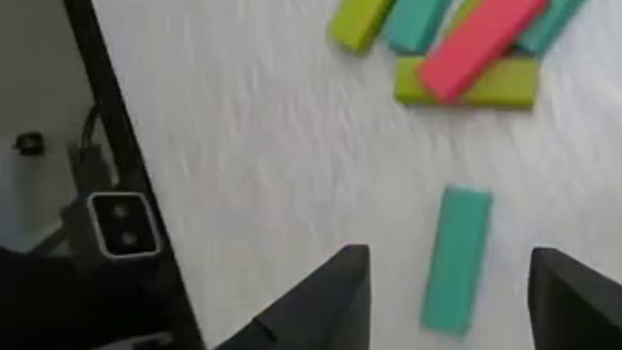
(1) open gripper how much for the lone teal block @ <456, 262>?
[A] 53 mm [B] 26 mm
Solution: B
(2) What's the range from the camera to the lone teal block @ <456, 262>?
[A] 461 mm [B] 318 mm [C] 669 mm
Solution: B
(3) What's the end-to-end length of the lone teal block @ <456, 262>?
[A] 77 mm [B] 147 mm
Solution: A
